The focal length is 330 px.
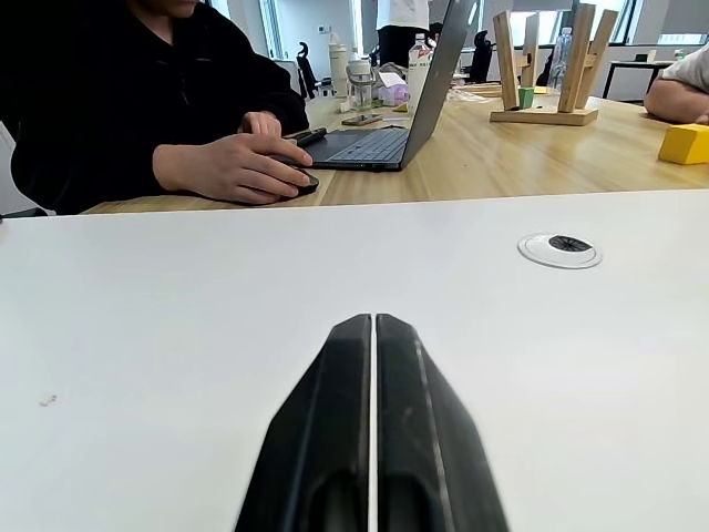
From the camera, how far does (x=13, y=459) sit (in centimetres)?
14.6

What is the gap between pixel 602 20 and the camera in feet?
1.99

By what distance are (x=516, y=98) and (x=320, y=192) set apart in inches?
22.59

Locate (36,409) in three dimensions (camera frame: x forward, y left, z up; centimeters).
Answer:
(16.8, 16.6, -6.3)

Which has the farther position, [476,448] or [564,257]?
[564,257]

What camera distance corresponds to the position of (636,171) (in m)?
0.41

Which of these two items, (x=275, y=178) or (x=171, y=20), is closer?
(x=275, y=178)

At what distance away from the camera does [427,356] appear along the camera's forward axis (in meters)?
0.07

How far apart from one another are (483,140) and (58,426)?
0.65 m

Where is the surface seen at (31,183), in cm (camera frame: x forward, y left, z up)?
(45.5, 45.4, 14.0)

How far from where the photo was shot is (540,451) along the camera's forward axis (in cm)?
13.6

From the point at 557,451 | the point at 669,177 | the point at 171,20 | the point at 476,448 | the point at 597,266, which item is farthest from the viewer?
the point at 171,20

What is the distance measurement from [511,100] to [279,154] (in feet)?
1.90

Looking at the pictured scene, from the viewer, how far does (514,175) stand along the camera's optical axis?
0.43 metres

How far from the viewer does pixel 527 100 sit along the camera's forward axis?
76.0 centimetres

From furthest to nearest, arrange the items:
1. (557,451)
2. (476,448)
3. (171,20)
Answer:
(171,20), (557,451), (476,448)

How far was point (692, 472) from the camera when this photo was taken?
0.12m

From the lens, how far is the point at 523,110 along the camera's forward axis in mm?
738

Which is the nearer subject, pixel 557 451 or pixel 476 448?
pixel 476 448

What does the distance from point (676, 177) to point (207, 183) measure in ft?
1.83

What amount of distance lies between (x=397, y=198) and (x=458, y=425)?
364 mm

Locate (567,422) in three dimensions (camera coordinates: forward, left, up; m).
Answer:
(0.146, -0.089, -0.060)

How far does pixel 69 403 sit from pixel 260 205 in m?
0.28
